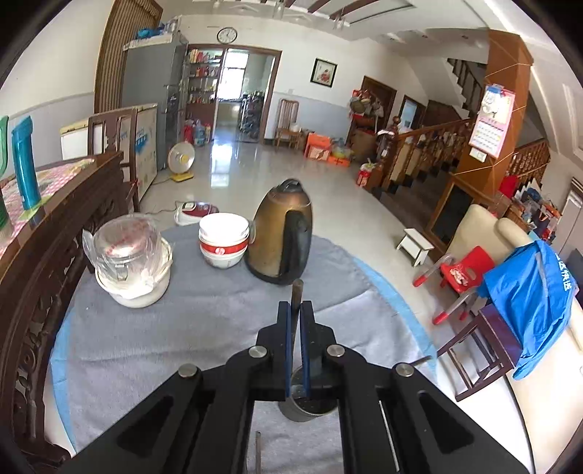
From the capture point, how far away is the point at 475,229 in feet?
4.42

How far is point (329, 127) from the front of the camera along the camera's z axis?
14.077 feet

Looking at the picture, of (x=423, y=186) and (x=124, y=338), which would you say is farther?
(x=423, y=186)

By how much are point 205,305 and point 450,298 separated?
1.98 meters

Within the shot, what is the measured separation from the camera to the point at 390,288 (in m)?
0.60

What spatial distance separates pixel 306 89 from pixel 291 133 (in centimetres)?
105.1

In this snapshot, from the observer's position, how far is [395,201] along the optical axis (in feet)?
9.11

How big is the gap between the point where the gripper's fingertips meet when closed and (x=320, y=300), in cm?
41.2

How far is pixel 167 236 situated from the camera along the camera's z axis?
1.914 feet

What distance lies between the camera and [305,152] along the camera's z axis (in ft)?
13.04

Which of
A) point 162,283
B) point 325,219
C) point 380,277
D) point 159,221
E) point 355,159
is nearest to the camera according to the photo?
point 162,283

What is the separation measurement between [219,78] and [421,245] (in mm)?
4313

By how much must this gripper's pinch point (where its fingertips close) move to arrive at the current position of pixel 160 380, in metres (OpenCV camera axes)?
(-0.227, 0.192, 0.163)

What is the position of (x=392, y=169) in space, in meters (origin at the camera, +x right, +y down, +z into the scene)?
(1.468, -1.167, 2.845)

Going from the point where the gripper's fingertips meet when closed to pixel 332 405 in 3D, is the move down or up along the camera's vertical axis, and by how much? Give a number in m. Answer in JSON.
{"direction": "down", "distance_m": 0.175}

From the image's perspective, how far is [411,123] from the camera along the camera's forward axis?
456.1 centimetres

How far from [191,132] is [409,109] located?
5118mm

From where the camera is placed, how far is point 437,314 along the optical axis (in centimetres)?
140.7

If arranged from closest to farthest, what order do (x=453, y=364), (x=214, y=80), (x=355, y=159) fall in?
(x=453, y=364) < (x=214, y=80) < (x=355, y=159)

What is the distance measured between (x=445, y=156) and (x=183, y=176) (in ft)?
12.83

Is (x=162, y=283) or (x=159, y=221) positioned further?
(x=159, y=221)

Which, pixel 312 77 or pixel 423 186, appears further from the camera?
pixel 312 77

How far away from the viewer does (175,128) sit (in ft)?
8.20

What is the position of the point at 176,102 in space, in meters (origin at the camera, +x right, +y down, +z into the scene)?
(-1.548, -2.009, 2.256)

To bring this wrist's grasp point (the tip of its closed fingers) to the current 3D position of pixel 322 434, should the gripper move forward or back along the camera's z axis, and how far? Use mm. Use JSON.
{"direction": "forward", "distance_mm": 150}

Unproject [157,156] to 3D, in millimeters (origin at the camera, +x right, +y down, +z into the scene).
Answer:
(-1580, -1115, 2133)

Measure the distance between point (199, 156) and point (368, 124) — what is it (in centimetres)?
377.4
